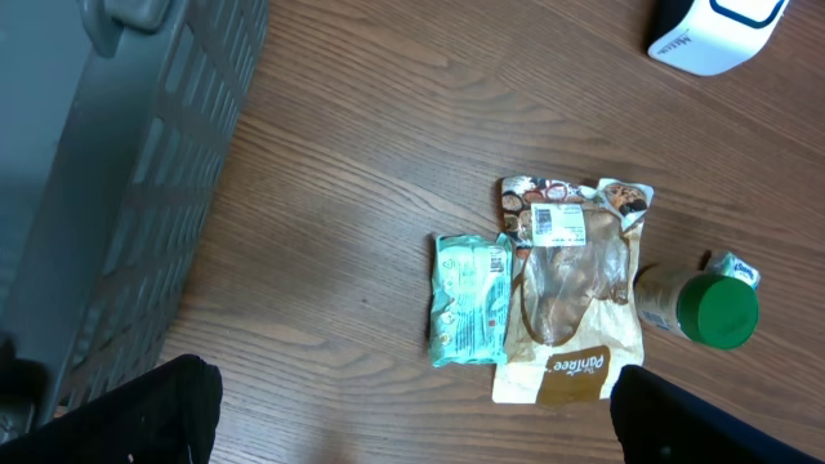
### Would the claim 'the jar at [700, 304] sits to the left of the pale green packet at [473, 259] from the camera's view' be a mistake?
Yes.

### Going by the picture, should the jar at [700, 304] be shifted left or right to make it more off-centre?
Right.

